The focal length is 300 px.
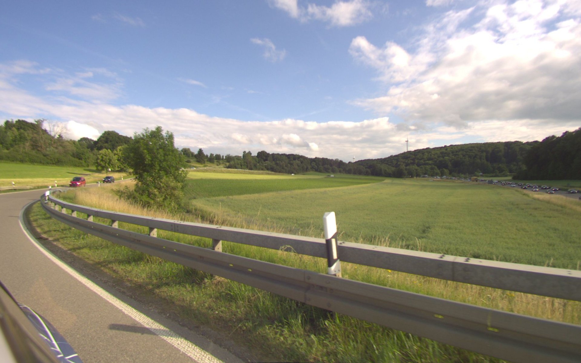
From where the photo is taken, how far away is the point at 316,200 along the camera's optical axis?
7302cm

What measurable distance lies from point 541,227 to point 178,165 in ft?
137

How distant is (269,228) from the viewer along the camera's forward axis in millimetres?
35310

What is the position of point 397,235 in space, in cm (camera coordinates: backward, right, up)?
(-3272, 1203, -578)

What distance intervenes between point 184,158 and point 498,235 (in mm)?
33831

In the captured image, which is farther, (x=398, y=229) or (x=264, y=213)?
(x=264, y=213)

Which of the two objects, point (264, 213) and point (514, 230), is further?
point (264, 213)

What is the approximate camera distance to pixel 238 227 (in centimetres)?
3539

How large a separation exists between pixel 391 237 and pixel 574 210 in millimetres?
39159

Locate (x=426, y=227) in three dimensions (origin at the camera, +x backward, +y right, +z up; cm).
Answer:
(-4111, 1908, -615)

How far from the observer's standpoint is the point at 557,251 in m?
24.6

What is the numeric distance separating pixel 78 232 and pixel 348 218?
40.5 metres

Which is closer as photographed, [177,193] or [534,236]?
[177,193]

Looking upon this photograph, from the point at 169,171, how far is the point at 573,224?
47.8 m

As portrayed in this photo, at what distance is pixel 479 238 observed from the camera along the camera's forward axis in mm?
30626

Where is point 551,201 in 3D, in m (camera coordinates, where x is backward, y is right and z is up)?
(-65.91, 57.95, -4.47)

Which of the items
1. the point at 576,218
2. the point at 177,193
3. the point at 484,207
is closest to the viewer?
the point at 177,193

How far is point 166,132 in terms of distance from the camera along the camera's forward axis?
26783 mm

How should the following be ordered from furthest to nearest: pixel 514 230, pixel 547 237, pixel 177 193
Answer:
pixel 514 230
pixel 547 237
pixel 177 193

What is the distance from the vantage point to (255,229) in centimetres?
3260

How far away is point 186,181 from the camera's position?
26903mm

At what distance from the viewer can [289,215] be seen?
4731 centimetres

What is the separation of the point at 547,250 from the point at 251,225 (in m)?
27.7
